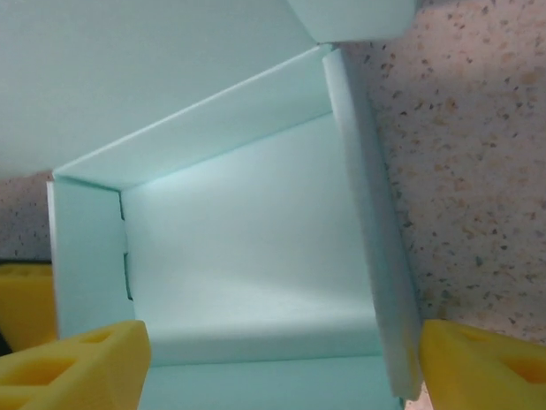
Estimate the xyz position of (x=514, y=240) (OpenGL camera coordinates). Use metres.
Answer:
(0.080, -0.012, -0.112)

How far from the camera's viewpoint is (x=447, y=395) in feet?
0.255

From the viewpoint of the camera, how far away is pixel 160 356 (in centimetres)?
17.9

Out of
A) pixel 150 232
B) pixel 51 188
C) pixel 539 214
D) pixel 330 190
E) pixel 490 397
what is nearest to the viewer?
pixel 490 397

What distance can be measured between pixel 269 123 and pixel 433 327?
0.328 ft

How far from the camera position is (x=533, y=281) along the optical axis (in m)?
0.109

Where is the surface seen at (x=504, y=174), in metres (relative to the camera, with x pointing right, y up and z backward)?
(0.078, 0.010, -0.115)

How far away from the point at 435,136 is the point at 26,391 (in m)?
0.135

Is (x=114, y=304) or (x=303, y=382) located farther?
(x=114, y=304)

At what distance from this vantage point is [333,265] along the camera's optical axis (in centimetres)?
14.0

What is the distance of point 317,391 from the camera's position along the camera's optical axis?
11.8 cm

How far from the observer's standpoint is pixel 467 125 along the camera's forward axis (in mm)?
121

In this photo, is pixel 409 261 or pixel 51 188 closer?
pixel 409 261

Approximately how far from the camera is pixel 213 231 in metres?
0.169

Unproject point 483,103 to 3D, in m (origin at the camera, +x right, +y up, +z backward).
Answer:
(0.074, 0.035, -0.120)

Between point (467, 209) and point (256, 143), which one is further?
point (256, 143)

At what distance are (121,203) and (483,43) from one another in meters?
0.191

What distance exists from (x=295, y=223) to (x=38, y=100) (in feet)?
0.336

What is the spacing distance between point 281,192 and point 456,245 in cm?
7.2

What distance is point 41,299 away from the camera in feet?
0.596

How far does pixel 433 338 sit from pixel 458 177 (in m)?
0.062

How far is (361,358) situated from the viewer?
0.427 feet

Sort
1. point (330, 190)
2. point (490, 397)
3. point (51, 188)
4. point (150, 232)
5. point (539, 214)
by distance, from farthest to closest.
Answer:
1. point (150, 232)
2. point (51, 188)
3. point (330, 190)
4. point (539, 214)
5. point (490, 397)
